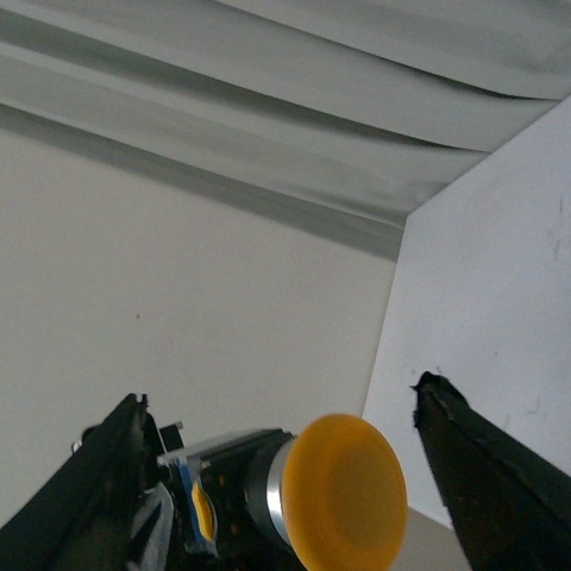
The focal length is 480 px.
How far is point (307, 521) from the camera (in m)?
0.09
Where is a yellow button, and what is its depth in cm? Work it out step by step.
Position in the image: (205, 514)
Edges: (197, 482), (211, 540)
Apparent span = √((211 − 197)² + (540 − 482)²) = 60 px
True span ≈ 1.4 cm
Distance = focal length × true span ÷ apparent span = 480 × 1.4 ÷ 60 = 11.2 cm
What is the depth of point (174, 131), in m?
0.77
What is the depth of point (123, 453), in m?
0.08
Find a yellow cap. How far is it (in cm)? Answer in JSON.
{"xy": [343, 484], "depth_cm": 9.2}
